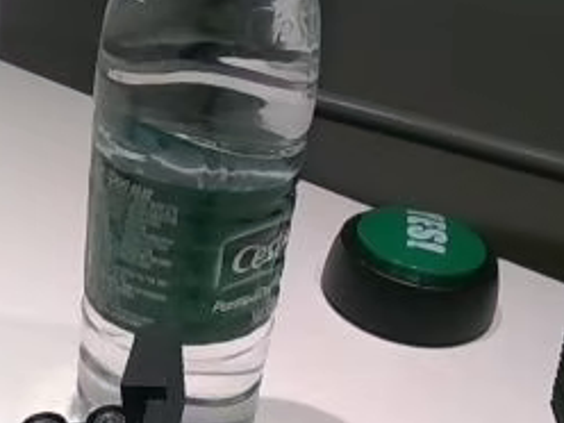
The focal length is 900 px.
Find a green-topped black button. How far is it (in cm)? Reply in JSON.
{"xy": [410, 276], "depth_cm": 40.2}
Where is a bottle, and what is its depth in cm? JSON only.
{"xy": [208, 37], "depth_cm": 22.6}
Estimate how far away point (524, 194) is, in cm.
98.0
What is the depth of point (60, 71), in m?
0.765
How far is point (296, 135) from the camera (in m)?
0.252
